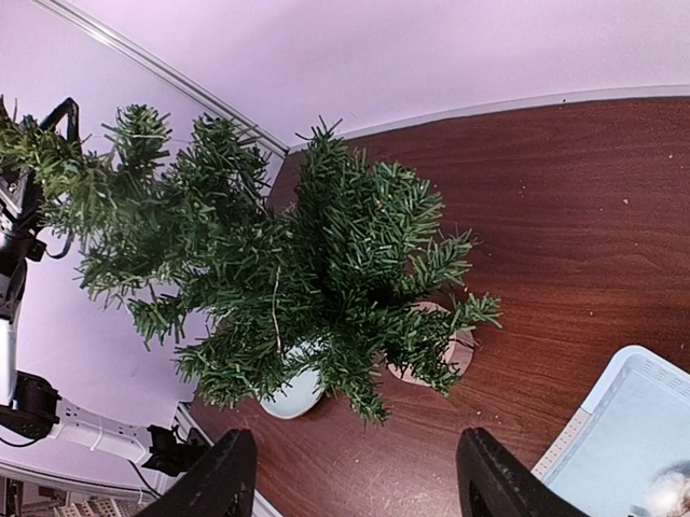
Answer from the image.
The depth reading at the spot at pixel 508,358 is 367 mm.
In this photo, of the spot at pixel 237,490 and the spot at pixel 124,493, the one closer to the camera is the spot at pixel 237,490.
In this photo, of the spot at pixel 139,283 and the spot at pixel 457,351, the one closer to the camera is the spot at pixel 139,283.
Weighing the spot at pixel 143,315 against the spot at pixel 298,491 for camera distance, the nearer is the spot at pixel 143,315.
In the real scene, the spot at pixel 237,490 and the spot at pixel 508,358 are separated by 354 mm, point to point.
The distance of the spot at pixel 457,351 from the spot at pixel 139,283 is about 315 mm.
